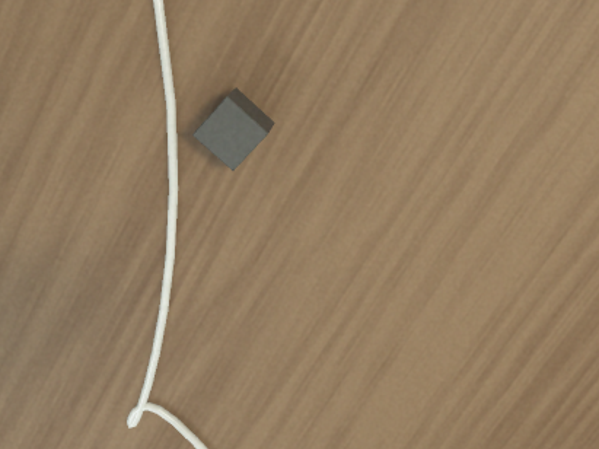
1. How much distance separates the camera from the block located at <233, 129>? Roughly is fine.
350 millimeters.
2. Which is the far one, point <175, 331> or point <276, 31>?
Point <175, 331>.
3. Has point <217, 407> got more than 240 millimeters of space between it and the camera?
Yes.
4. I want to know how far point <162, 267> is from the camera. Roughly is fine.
406 millimeters.
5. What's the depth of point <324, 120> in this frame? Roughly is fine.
371 millimeters.
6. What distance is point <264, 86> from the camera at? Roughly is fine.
368 millimeters.
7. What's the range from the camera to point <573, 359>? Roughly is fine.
404 millimeters.
